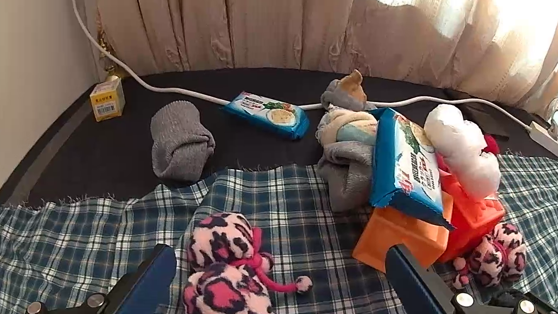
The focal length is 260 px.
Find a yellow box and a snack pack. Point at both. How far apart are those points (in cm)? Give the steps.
Yellow box: pixel (107, 98), depth: about 29.8 cm
Snack pack: pixel (266, 115), depth: about 28.5 cm
Offset in the image plane: about 23.8 cm
Depth offset = 29.8 - 28.5 = 1.3 cm
Distance = sqrt(offset in the image plane^2 + depth offset^2) = sqrt(23.8^2 + 1.3^2) = 23.8 cm
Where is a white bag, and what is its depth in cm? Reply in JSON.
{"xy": [461, 149], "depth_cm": 14.3}
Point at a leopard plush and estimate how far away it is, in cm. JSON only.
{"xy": [227, 290], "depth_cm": 11.9}
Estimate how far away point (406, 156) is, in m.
0.139
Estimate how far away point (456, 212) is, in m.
0.152
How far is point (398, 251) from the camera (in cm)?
9.6
